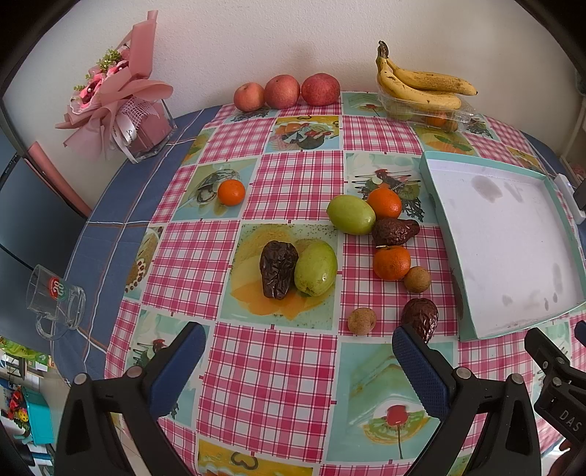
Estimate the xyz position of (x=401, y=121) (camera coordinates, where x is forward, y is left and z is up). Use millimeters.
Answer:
(312, -186, 241)

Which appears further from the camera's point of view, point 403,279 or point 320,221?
point 320,221

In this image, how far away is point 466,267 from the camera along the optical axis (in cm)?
18.7

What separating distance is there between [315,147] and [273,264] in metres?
0.20

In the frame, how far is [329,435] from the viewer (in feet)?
0.47

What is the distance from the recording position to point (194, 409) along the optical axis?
0.547ft

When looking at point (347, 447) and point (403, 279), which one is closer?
point (347, 447)

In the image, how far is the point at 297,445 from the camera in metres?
0.14

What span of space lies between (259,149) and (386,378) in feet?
1.11

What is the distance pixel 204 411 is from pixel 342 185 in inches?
11.57

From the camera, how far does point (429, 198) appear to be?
235 mm

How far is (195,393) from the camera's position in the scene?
0.17 m

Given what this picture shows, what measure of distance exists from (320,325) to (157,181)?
376 millimetres

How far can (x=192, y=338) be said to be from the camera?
88 mm

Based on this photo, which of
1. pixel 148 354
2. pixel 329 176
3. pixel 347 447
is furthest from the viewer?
pixel 329 176

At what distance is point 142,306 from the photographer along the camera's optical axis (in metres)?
0.23

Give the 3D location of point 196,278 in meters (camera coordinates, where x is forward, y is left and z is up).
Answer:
(0.236, 0.113, -0.023)

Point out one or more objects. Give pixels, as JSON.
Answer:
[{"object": "glass vase", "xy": [160, 140]}, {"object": "glass mug", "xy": [55, 300]}]
